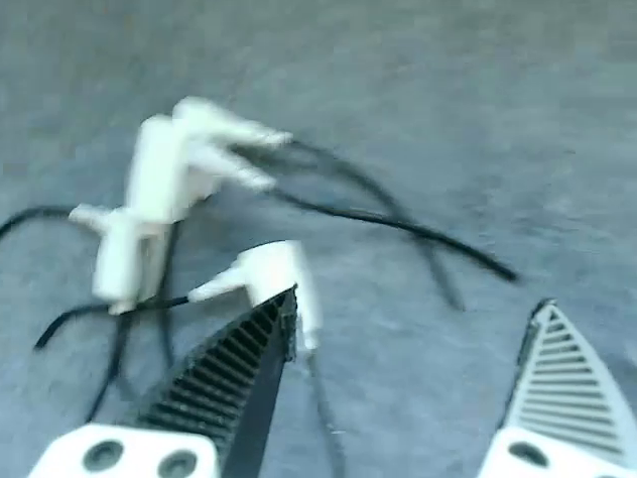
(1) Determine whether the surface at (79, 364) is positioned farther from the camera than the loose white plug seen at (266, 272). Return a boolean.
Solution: true
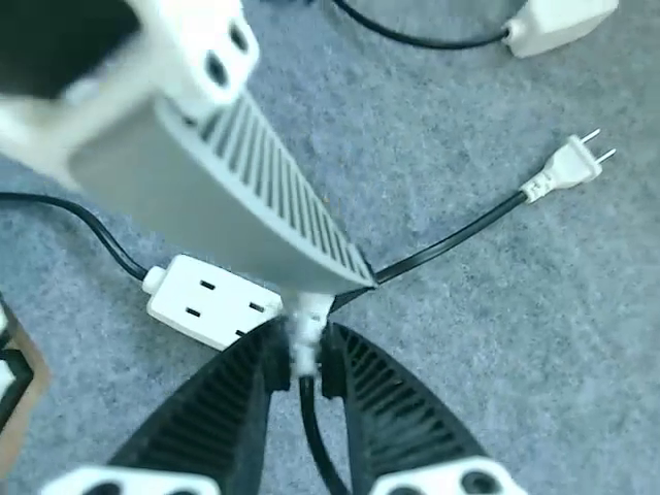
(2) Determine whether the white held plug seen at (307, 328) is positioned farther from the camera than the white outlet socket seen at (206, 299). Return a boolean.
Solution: false
